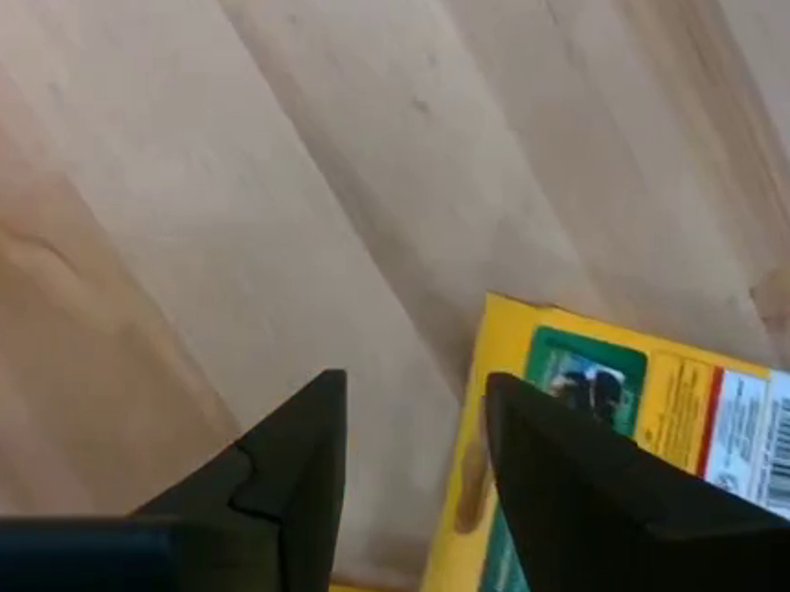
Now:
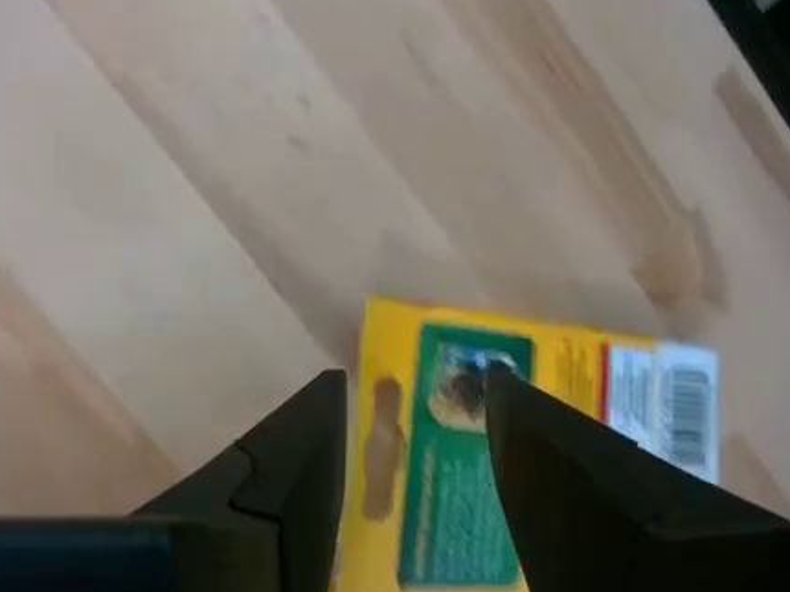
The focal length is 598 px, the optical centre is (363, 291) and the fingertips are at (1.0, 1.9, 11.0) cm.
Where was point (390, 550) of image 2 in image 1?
[476, 564]
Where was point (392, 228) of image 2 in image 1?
[510, 215]
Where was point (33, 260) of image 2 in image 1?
[126, 208]
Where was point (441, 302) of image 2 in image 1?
[558, 305]
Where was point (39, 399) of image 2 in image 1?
[123, 364]
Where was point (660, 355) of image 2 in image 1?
[773, 385]
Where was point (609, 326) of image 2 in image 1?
[719, 347]
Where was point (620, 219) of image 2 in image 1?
[746, 230]
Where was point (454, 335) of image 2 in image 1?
[567, 342]
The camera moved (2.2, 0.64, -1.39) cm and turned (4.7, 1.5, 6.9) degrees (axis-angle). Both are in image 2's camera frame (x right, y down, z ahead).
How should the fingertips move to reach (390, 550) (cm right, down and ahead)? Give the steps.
In image 1: (476, 564)
Lens distortion: small
With the camera's turn undone = (476, 564) rotated by (-4.7, -1.5, -6.9) degrees = (500, 608)
Parallax in x = 500 − 390 = 110 px
Pixels from centre = 500 − 363 = 137 px
Depth = (focal length × move right − pixels from centre × move ahead) / parallax = (598 × 2.2 − 137 × (-1.39)) / 110 = (1315.6 − (-190.43)) / 110 = 1506.03 / 110 = 13.7 cm
Right of the camera = (x − centre x) × depth / focal length = (390 − 363) × 13.7 / 598 = 0.6 cm
Down from the camera = (y − centre y) × depth / focal length = (550 − 291) × 13.7 / 598 = 5.9 cm
From the fingertips = (right, down, depth) − fingertips = (0.6, 5.9, 13.7) − (1.0, 1.9, 11.0) = (-0.4, 4.0, 2.7) cm
Between the fingers? no
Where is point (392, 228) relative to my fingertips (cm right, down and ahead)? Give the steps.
In image 1: (510, 215)
Lens distortion: small
With the camera's turn undone = (510, 215) rotated by (-4.7, -1.5, -6.9) degrees = (485, 249)
Parallax in x = 485 − 392 = 93 px
Pixels from centre = 485 − 363 = 122 px
Depth = (focal length × move right − pixels from centre × move ahead) / parallax = (598 × 2.2 − 122 × (-1.39)) / 93 = (1315.6 − (-169.58)) / 93 = 1485.18 / 93 = 16.0 cm
Right of the camera = (x − centre x) × depth / focal length = (392 − 363) × 16.0 / 598 = 0.8 cm
Down from the camera = (y − centre y) × depth / focal length = (228 − 291) × 16.0 / 598 = -1.7 cm
From the fingertips = (right, down, depth) − fingertips = (0.8, -1.7, 16.0) − (1.0, 1.9, 11.0) = (-0.2, -3.6, 5.0) cm
Between the fingers? no
